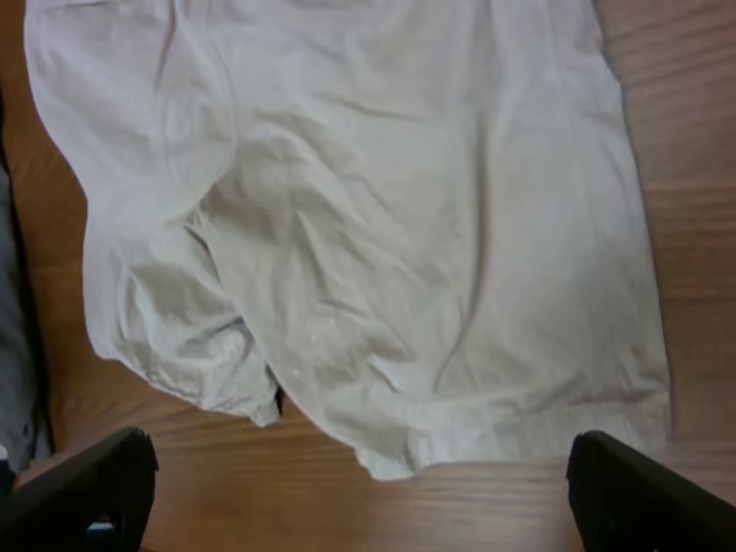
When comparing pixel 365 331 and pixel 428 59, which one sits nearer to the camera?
pixel 428 59

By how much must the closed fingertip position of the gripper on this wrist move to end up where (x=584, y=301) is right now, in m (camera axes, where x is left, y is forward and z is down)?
(-0.150, 0.245, -0.017)

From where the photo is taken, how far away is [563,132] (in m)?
0.328

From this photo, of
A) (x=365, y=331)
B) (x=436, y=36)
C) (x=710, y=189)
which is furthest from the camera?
(x=365, y=331)

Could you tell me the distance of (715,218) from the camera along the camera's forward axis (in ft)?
0.991

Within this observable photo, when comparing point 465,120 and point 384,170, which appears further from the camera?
point 384,170

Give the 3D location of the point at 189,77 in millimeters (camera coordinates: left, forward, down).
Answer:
(161, 442, -179)

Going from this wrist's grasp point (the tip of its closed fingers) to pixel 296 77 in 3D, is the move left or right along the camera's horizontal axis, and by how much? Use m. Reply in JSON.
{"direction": "left", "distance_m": 0.056}

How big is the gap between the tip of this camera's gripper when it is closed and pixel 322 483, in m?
0.399

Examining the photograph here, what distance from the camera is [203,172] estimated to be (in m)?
0.451

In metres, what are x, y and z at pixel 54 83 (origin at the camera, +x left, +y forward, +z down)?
(0.284, 0.441, -0.174)

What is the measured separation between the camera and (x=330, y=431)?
0.385m

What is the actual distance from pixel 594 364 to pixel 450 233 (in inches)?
5.30

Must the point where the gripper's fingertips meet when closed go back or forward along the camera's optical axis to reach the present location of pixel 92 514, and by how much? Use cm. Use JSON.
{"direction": "back", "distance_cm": 2.0}

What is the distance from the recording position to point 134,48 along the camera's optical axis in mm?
444

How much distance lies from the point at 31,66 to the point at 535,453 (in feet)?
1.806

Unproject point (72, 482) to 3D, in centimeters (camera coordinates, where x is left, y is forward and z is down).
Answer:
(4.1, 6.9, 2.9)

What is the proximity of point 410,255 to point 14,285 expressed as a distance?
48.1 centimetres

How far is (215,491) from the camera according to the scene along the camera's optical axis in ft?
1.693

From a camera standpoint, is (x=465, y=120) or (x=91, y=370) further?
(x=91, y=370)

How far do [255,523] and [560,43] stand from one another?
0.501m

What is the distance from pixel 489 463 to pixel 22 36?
63.6cm

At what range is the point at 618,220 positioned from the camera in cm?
32.4

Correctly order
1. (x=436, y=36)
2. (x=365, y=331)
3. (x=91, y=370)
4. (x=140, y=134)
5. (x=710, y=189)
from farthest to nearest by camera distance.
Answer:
(x=91, y=370), (x=140, y=134), (x=365, y=331), (x=436, y=36), (x=710, y=189)

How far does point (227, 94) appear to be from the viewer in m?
0.430

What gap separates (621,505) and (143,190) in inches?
18.57

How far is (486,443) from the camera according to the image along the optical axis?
38.5 centimetres
